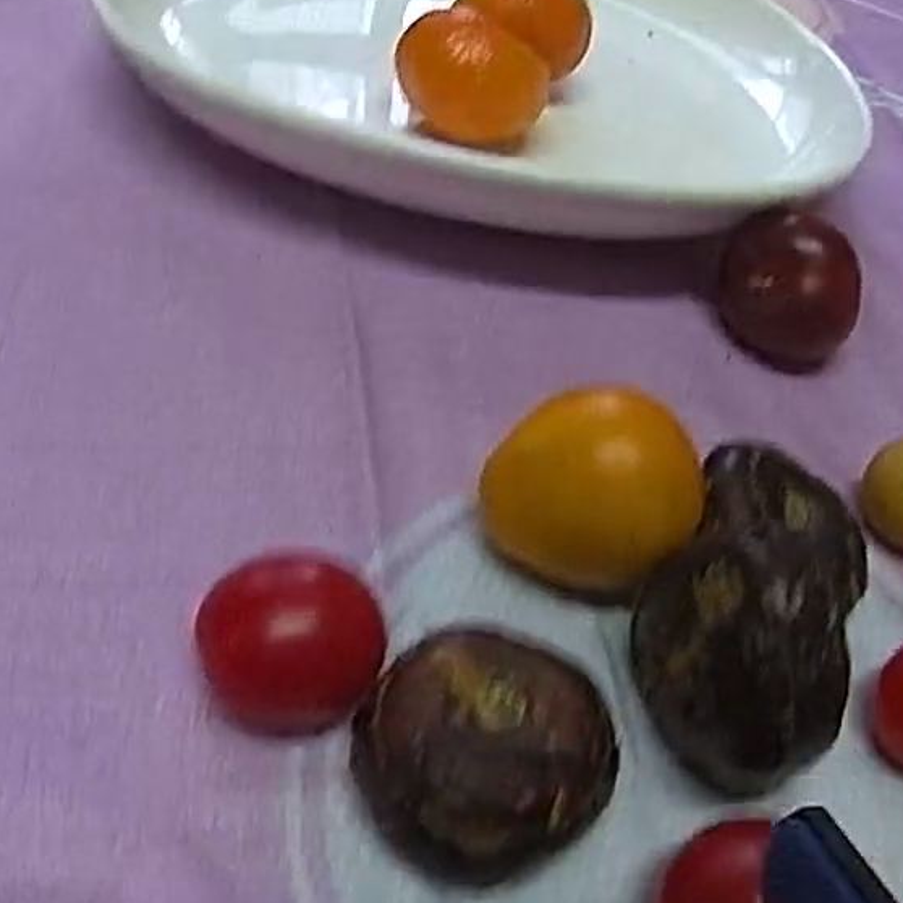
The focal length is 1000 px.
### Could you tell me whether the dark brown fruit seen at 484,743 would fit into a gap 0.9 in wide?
No

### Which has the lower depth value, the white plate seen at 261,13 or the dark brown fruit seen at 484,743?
The dark brown fruit

